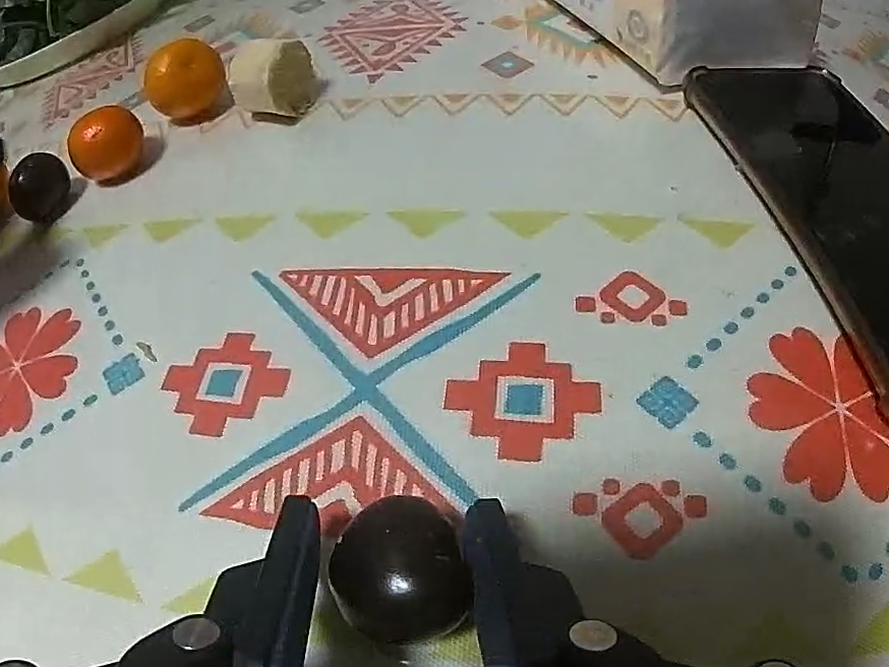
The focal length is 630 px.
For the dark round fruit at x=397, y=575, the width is 2.5 cm.
